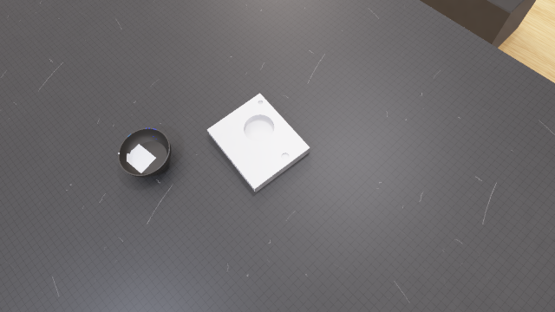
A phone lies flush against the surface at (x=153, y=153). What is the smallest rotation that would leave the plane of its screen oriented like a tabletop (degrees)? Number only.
0
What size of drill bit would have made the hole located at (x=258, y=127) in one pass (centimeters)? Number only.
5
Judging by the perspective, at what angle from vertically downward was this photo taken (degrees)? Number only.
25
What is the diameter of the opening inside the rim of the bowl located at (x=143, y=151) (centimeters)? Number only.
8
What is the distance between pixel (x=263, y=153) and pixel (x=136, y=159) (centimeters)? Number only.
21
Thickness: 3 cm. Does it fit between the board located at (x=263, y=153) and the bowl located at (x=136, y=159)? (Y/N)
Y.
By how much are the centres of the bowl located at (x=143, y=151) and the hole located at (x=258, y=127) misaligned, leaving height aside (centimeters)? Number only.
18
